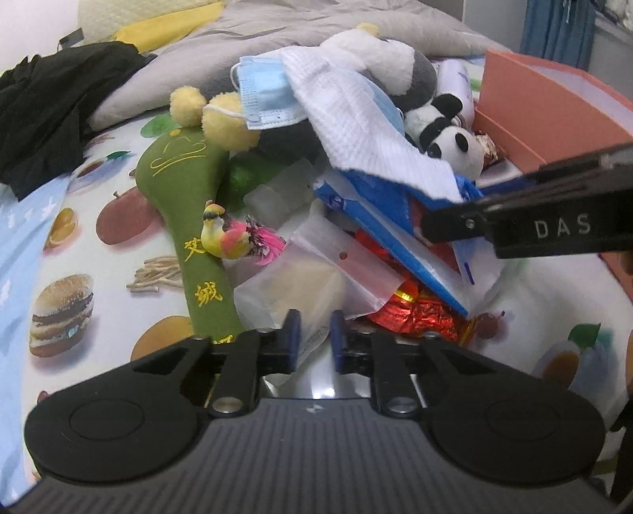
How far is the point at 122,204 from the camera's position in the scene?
0.902 feet

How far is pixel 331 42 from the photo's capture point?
287 millimetres

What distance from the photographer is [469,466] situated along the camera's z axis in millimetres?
37

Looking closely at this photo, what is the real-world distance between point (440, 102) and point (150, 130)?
1.337 ft

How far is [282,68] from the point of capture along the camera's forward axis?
192mm

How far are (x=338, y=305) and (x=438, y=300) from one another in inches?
2.40

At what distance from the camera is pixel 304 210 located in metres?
0.247

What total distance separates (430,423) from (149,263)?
237 mm

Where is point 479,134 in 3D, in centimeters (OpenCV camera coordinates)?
(19.8, -13.8, 30.0)

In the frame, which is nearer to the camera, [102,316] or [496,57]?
[102,316]

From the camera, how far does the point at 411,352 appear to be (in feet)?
0.309

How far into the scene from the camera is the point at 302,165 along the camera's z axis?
0.789 ft

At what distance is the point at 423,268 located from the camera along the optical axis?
16.3cm

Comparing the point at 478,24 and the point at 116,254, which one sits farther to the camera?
the point at 478,24

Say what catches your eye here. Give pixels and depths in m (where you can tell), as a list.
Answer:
- food-print sheet (79, 253): 0.234 m
- clear plastic bag (317, 277)
- long green plush (186, 222): 0.200 m
- small yellow-and-pink toy bird (226, 241): 0.175 m

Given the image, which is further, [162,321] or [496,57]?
[496,57]

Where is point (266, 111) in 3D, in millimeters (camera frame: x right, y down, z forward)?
(-34, -93, 185)

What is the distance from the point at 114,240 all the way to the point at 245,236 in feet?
0.538
